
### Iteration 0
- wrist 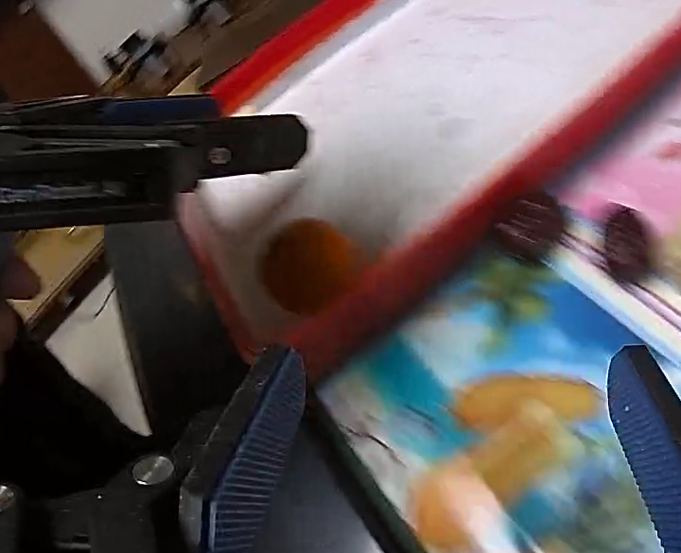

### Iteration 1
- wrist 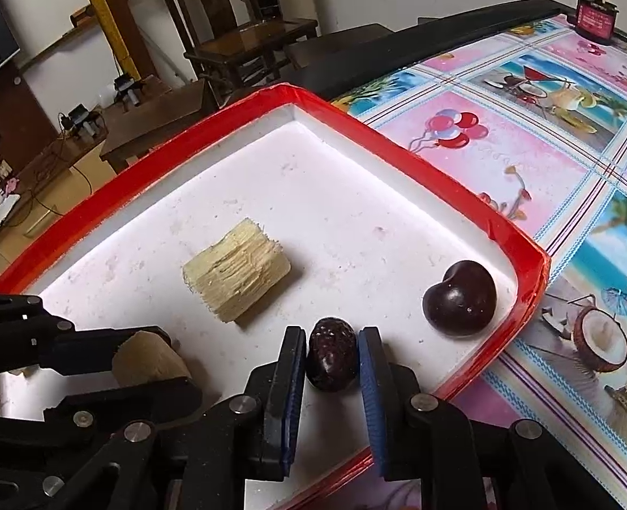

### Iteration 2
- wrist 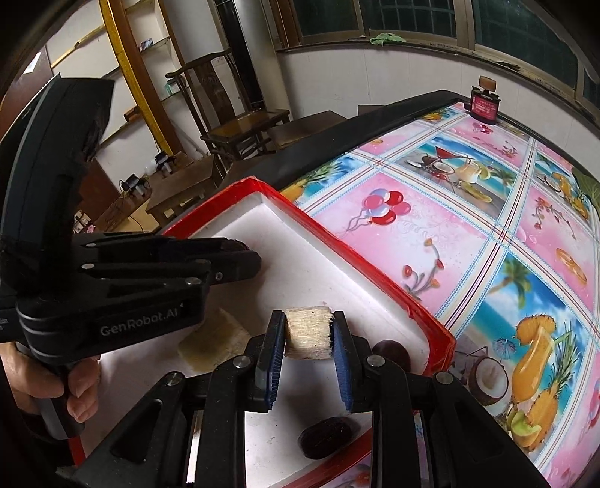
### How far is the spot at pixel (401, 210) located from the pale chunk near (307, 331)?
13.1 cm.

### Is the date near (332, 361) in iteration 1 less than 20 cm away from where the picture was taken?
Yes.

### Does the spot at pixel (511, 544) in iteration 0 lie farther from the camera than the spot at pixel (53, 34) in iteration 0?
No.

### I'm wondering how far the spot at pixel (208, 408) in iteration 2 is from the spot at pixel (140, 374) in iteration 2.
13.8 cm.

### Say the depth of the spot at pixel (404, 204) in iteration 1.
17.0 cm.

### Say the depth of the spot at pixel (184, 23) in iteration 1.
123.7 cm.

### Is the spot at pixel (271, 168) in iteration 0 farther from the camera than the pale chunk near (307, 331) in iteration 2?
Yes.

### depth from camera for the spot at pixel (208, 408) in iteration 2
5.0 cm.

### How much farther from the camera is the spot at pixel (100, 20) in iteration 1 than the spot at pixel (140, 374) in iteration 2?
105.7 cm.

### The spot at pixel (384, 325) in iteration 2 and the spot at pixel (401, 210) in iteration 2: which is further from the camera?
The spot at pixel (401, 210) in iteration 2.

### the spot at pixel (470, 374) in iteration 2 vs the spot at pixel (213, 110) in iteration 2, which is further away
The spot at pixel (213, 110) in iteration 2.

